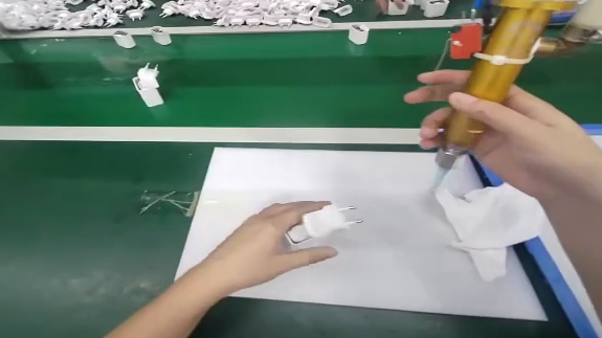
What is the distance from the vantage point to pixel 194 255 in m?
0.423

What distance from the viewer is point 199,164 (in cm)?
50.4

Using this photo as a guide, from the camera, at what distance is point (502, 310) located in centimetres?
40.0

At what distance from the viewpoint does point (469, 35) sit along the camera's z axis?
0.682 ft

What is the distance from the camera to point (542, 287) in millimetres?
412

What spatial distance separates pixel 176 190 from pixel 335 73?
472 mm

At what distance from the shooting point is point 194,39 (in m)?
0.744

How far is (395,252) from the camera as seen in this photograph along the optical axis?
41.7 centimetres

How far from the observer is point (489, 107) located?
0.221m

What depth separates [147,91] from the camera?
559 mm

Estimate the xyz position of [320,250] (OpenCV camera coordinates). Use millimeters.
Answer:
(16, 98, 359)

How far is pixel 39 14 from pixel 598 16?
44.90 inches

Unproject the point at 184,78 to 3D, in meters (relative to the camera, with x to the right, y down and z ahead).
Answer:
(-0.268, -0.275, 0.724)

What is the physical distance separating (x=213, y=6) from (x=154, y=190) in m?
0.679

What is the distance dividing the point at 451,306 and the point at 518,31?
34.1cm

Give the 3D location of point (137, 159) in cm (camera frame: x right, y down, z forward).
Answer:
(-25.4, -2.1, 51.1)
